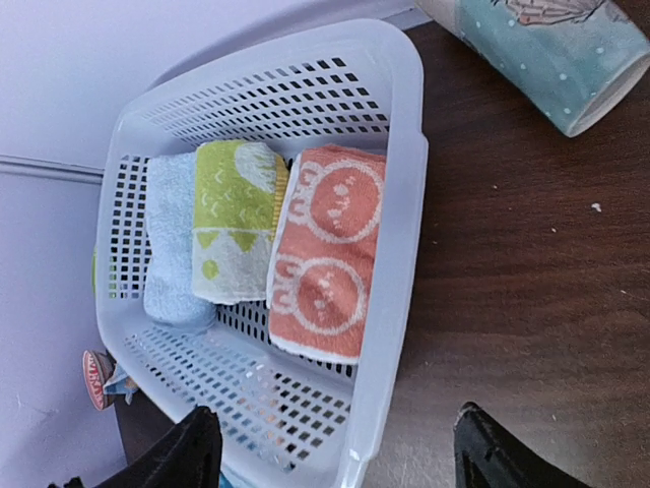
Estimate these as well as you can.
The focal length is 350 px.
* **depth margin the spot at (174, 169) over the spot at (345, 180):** 0.110 metres
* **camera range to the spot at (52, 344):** 0.534 metres
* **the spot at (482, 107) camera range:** 0.210 metres
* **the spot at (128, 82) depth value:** 0.344 metres
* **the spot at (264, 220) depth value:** 0.273 metres
